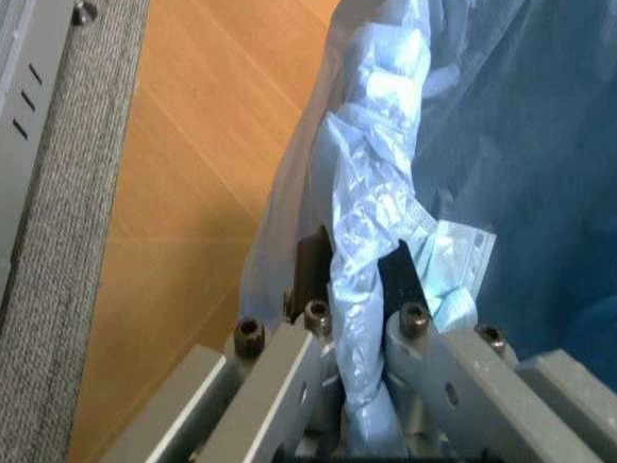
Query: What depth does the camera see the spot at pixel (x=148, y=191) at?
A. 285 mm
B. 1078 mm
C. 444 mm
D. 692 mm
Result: C.
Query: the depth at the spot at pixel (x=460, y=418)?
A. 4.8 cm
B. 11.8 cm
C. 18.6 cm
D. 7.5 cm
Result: D.
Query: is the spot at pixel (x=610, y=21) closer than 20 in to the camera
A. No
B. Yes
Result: B.
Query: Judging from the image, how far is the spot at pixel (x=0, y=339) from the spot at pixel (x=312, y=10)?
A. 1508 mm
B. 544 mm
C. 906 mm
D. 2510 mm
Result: B.
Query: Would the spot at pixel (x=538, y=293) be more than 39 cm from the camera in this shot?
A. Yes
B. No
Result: B.
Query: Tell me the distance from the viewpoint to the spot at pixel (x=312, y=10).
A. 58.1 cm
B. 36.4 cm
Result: A.
